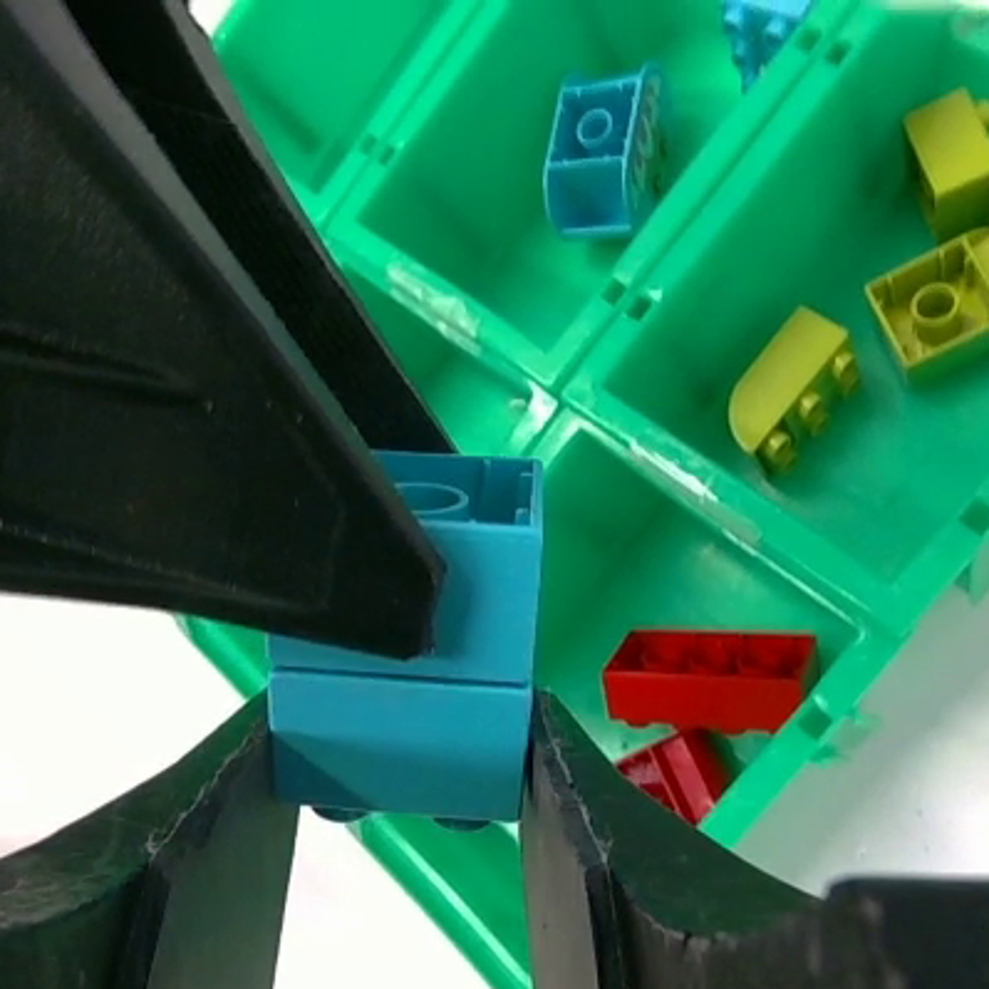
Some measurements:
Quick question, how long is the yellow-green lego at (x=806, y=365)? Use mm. 48 mm
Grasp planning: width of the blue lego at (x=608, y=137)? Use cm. 4.4 cm
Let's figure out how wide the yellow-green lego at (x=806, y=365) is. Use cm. 3.1 cm
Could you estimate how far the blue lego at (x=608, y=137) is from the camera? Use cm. 34.5 cm
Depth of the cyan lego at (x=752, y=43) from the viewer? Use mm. 316 mm
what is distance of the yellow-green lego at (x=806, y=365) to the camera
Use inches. 12.0 in
